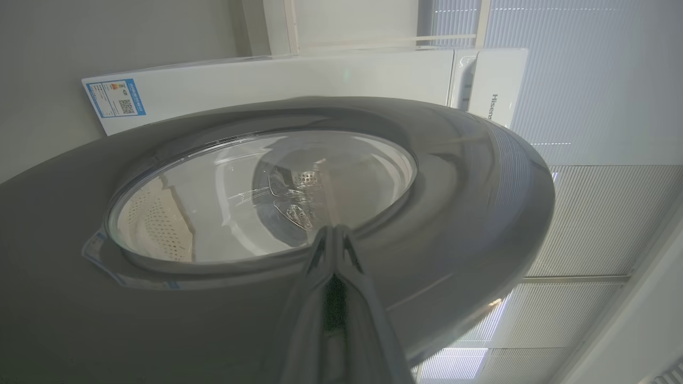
Relative to the camera, point (74, 103) sits at a depth of 0.435 m.
The camera is separated from point (211, 101) by 0.461 m.
Point (63, 89) appears at a camera distance of 0.414 m.
Along the camera's viewing axis, point (98, 124) is 0.480 m out.
From the look of it, point (200, 100) is 0.461 m from the camera.
The distance of point (515, 72) from point (208, 87) is about 0.499 m.
Point (515, 72) has a depth from the camera of 0.382 m.
From where the picture was taken, point (208, 87) is about 0.449 m away.
